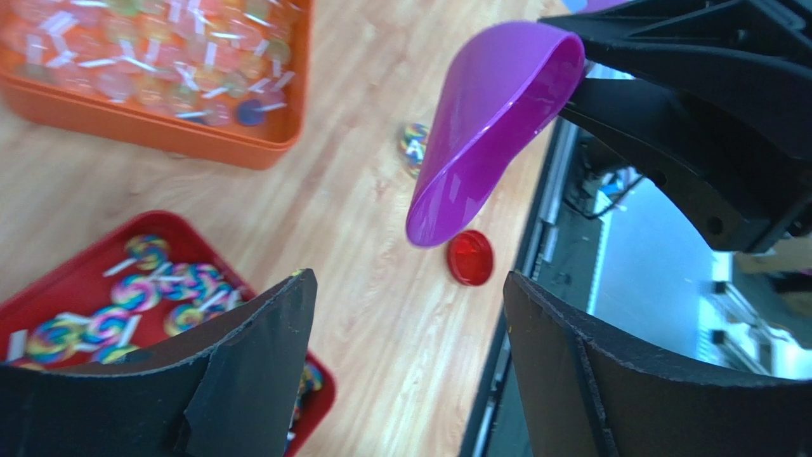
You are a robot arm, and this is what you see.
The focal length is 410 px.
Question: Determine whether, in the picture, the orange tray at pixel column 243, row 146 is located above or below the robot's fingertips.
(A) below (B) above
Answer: (B)

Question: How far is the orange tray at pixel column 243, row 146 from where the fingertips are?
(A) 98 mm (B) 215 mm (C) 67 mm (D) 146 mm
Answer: (B)

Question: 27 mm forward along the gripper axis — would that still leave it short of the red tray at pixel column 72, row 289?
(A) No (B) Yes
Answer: (B)

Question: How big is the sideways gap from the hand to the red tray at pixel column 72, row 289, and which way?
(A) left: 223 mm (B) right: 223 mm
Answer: (A)

